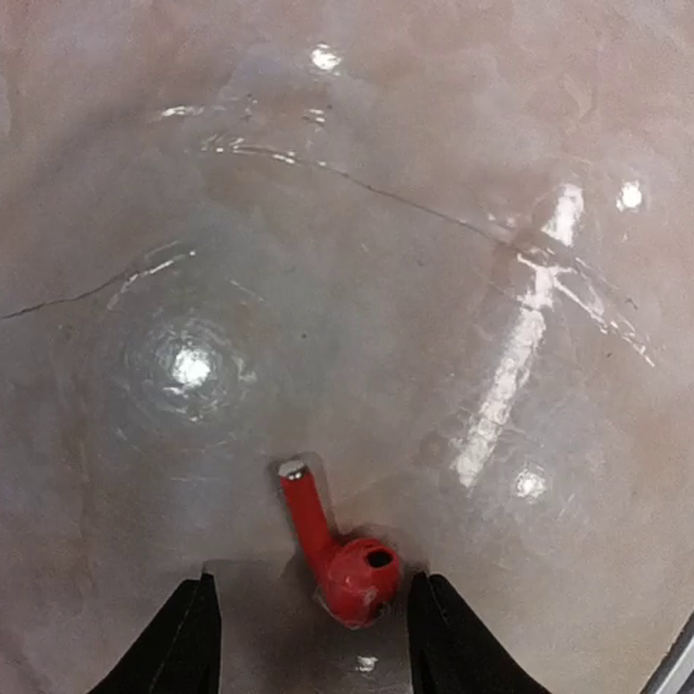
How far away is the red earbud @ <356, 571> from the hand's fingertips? 13 millimeters.
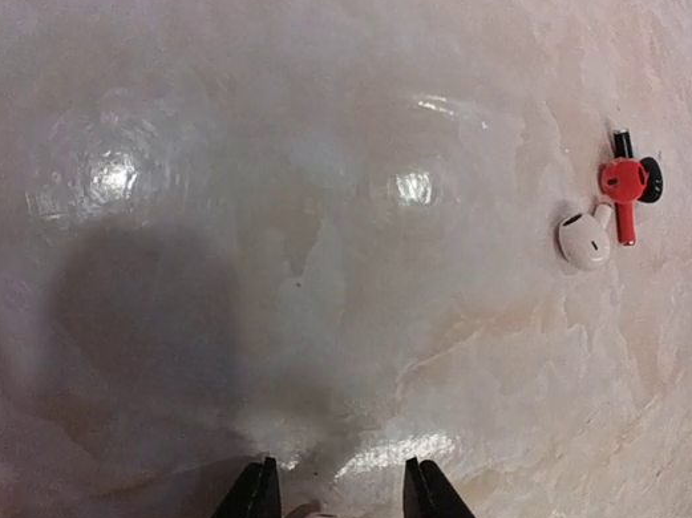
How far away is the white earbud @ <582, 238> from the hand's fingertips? 97 millimeters.
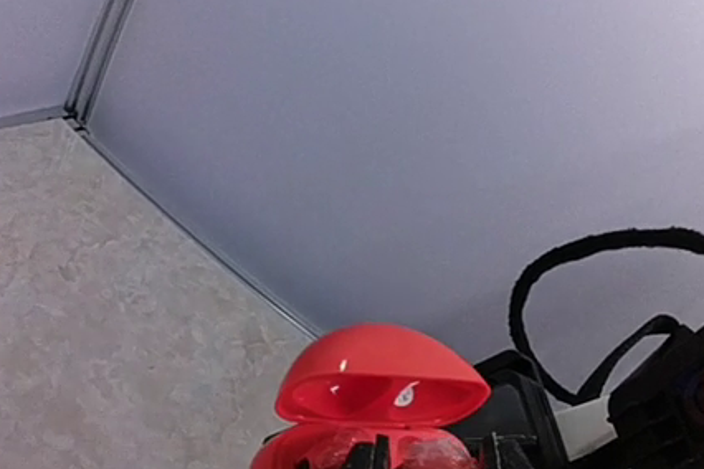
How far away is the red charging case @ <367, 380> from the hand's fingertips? 21 millimeters.
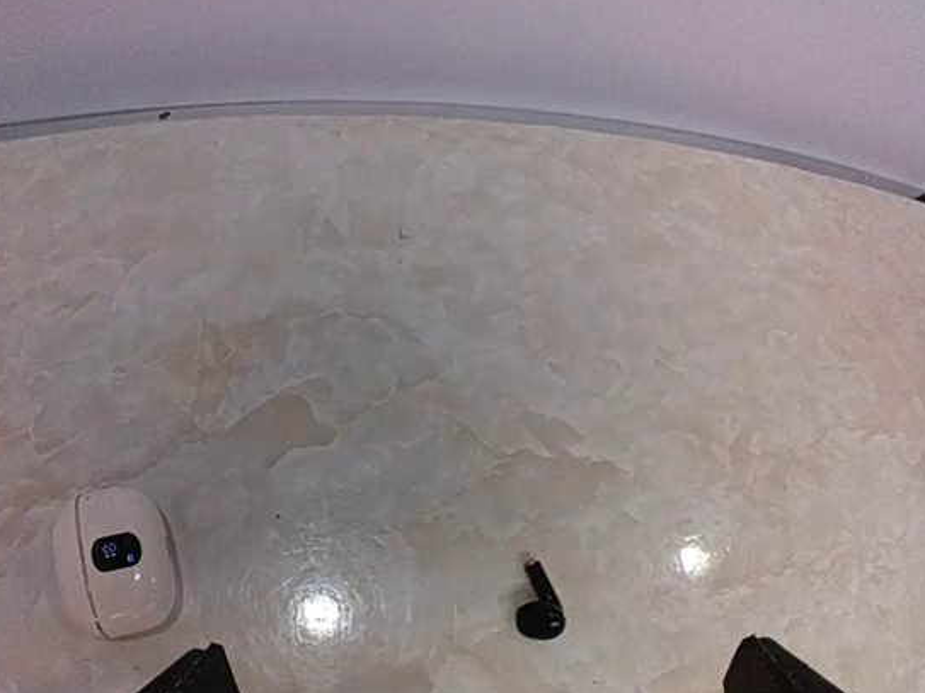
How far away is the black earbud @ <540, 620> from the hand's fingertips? 126 millimeters.
